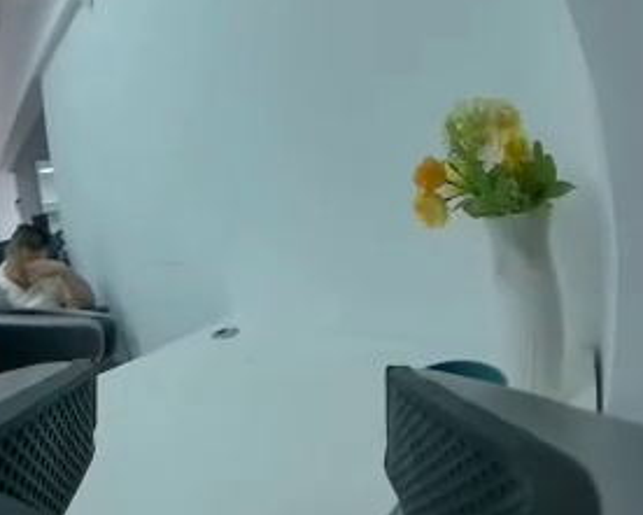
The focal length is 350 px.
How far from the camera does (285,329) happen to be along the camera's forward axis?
83.7cm

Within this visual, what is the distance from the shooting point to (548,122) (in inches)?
16.37

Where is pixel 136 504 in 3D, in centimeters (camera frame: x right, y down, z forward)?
(-19.2, 29.4, 33.9)

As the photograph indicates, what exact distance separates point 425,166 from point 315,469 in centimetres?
34.9

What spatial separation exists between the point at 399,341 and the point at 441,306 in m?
0.111

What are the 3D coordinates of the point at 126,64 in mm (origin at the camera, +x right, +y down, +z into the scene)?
(-649, -649, 948)

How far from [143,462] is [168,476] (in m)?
0.054

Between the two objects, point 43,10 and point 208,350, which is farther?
point 43,10

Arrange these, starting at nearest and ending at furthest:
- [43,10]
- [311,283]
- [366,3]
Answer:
[366,3] → [311,283] → [43,10]

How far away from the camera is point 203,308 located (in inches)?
40.22

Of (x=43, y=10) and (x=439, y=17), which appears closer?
(x=439, y=17)

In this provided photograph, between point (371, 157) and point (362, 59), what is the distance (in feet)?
0.552

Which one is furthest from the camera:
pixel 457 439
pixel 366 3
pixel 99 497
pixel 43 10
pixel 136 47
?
pixel 43 10

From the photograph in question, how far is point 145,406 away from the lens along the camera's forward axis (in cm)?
55.4

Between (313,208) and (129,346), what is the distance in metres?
1.303

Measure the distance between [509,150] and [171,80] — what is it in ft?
2.877

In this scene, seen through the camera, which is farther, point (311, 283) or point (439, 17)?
point (311, 283)

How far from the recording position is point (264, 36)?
62.4cm

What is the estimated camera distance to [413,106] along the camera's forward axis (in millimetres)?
520

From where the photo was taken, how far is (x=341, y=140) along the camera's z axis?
0.612 metres

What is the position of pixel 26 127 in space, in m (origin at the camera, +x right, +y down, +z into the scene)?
(-2.595, -1.078, 2.270)

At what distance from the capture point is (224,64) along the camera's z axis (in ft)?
2.320

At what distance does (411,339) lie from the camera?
649 millimetres
